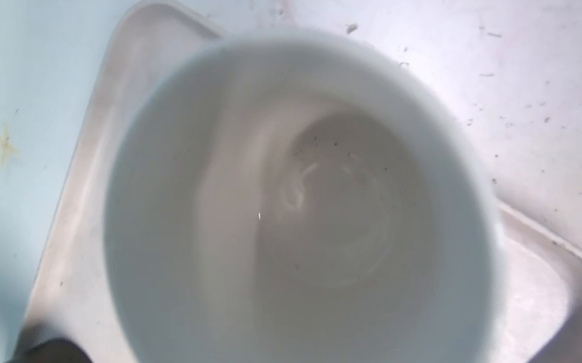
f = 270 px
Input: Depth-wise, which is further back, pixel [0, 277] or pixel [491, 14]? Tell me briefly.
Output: As for pixel [0, 277] and pixel [491, 14], the farther away is pixel [0, 277].
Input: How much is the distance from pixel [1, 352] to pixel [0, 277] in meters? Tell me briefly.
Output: Pixel [1, 352] and pixel [0, 277] are 0.072 m apart.
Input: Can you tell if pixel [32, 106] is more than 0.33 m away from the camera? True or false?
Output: false
